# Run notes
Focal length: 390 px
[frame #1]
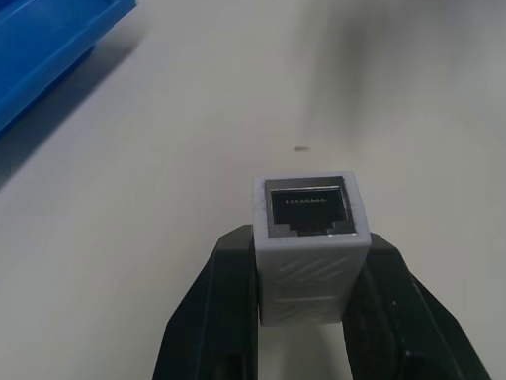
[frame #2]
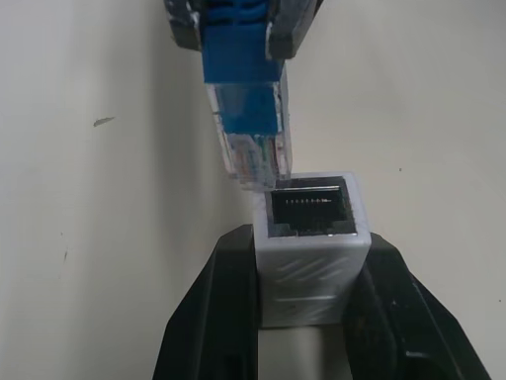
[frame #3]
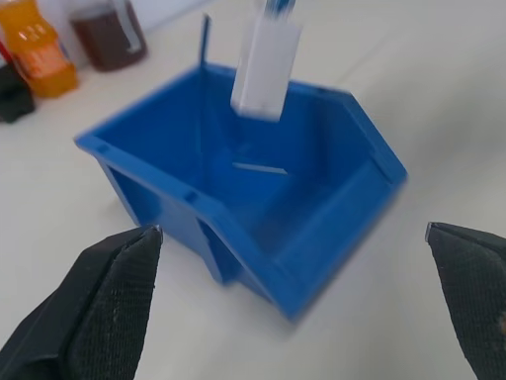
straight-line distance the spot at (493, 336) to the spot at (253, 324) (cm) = 16.6
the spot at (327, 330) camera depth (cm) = 21.0
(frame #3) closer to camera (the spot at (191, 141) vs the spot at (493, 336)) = spot at (493, 336)
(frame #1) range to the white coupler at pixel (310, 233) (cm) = 7.2
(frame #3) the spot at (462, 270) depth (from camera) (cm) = 8.4
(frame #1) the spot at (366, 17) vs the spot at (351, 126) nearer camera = spot at (351, 126)
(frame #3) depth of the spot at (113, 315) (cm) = 7.2
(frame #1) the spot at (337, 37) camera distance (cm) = 19.9
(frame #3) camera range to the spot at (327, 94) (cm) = 24.4
